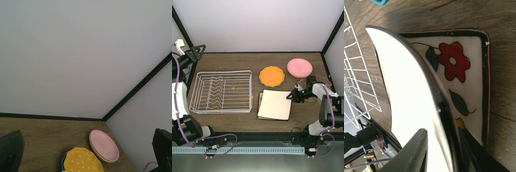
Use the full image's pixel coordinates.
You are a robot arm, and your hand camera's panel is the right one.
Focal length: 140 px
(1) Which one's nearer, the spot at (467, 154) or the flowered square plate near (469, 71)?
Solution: the spot at (467, 154)
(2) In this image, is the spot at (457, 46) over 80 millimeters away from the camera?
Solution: yes
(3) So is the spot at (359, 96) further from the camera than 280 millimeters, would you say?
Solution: yes
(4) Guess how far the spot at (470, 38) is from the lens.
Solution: roughly 110 millimeters
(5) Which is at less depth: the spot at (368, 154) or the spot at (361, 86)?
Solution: the spot at (361, 86)
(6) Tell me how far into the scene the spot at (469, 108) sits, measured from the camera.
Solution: roughly 134 millimeters
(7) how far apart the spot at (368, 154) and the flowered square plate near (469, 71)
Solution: roughly 1023 millimeters
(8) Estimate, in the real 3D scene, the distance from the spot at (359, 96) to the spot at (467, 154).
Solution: roughly 629 millimeters
